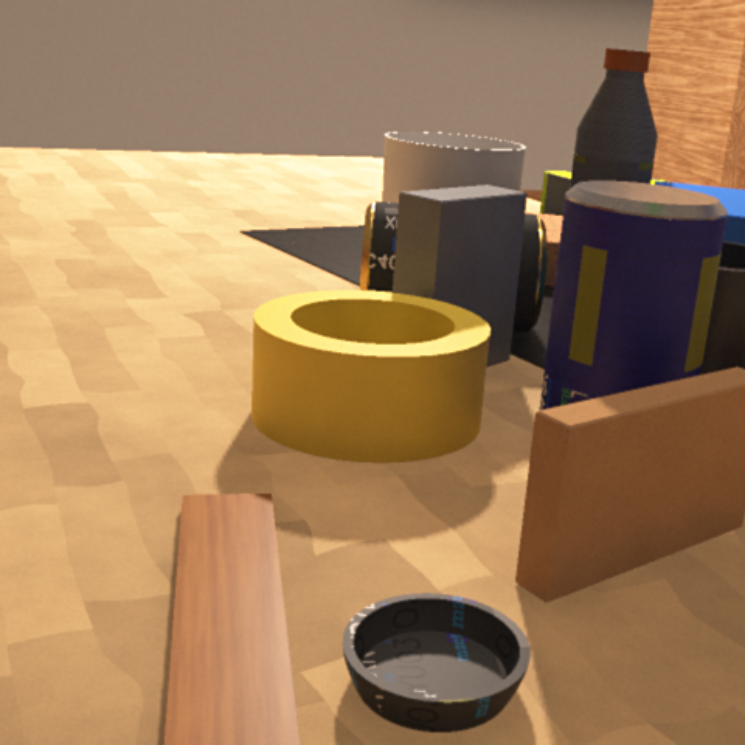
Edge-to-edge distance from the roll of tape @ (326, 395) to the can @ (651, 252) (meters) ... 0.029
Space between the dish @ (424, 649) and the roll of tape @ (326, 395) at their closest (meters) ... 0.126
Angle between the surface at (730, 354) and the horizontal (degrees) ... 87
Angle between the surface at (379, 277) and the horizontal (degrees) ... 88
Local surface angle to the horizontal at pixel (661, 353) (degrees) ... 90
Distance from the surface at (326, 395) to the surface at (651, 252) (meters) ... 0.145
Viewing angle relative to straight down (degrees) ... 71
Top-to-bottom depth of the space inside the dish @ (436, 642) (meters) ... 0.010
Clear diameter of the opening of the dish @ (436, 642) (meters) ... 0.047
